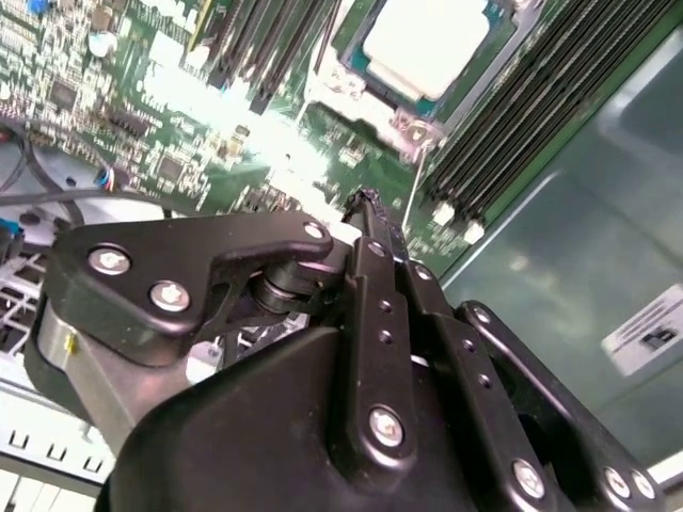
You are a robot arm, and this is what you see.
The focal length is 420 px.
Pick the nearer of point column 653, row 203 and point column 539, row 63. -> Point column 653, row 203.
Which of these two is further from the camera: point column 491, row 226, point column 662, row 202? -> Point column 491, row 226.
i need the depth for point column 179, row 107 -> Approximately 20.7cm.
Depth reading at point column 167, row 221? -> Approximately 8.8cm.
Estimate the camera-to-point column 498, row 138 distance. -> Approximately 20.9cm.
